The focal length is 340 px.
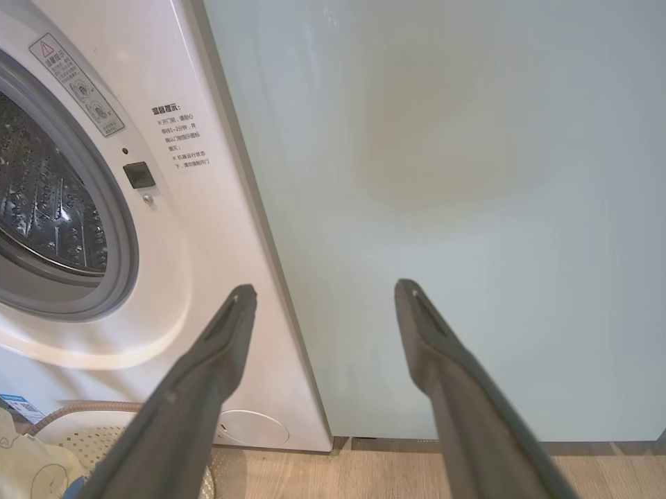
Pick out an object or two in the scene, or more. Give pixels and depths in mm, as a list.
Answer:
- mint cabinet (508, 172): 234 mm

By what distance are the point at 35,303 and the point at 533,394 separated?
60.1 cm

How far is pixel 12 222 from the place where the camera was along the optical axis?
44.2cm

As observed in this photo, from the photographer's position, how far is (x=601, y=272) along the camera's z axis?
10.66 inches

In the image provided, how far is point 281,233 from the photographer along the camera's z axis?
0.280 metres

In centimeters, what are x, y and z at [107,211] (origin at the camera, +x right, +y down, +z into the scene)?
(-20.9, -3.5, 30.4)

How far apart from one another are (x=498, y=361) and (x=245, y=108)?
1.092 ft

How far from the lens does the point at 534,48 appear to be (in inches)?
7.49

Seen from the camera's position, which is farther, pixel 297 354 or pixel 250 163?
pixel 297 354

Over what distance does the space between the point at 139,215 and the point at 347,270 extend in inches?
7.82

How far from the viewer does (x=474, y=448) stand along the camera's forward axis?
2.36 inches

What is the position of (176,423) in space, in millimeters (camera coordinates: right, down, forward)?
(-30, 33, 63)

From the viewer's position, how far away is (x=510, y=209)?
249 millimetres

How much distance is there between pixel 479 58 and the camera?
196 millimetres

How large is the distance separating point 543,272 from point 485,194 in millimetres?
92

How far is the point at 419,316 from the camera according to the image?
0.087m

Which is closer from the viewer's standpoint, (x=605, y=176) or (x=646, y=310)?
(x=605, y=176)

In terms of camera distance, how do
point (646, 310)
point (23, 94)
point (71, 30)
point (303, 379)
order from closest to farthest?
point (71, 30)
point (23, 94)
point (646, 310)
point (303, 379)
